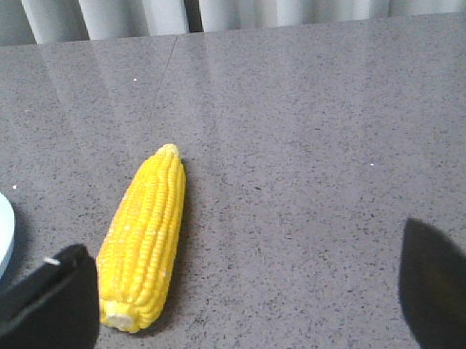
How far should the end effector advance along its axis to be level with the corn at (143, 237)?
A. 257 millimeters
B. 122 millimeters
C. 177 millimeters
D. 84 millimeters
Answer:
C
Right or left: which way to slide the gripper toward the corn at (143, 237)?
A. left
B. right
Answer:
A
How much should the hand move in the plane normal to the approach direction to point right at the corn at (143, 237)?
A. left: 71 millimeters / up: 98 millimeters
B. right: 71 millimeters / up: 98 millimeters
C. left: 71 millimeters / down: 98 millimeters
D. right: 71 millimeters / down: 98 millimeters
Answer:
C
